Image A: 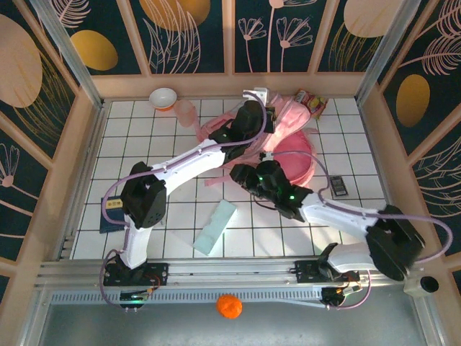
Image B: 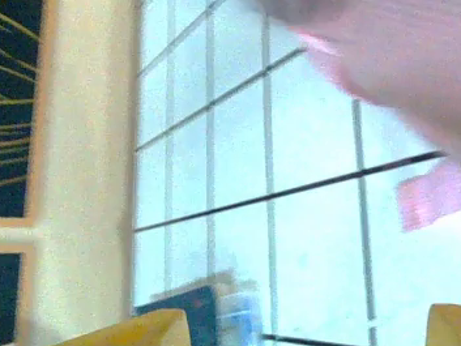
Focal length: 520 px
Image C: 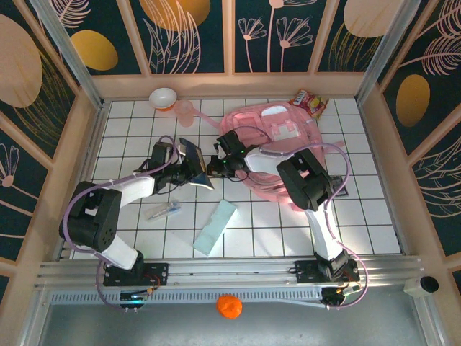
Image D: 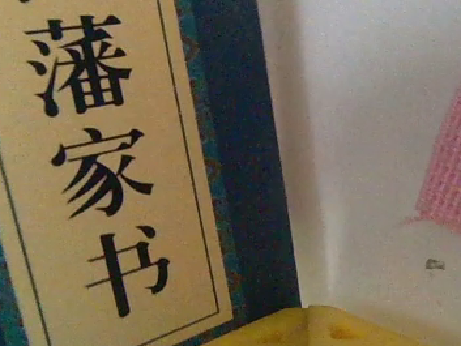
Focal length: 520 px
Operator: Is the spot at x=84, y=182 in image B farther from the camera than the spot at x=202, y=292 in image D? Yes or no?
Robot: Yes.
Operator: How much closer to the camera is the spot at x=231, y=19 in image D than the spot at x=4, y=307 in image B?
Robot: 57.3 centimetres.
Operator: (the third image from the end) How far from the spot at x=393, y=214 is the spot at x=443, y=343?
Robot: 20.0 centimetres.
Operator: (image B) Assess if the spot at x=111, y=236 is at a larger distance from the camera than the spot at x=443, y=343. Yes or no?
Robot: Yes.
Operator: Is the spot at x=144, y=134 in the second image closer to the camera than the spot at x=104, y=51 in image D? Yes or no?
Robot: No.
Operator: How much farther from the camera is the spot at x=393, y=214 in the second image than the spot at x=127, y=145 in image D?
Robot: 19.9 centimetres.
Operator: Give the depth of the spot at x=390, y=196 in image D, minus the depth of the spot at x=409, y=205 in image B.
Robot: -18.2 centimetres.
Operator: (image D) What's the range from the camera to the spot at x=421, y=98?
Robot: 7.5 centimetres.
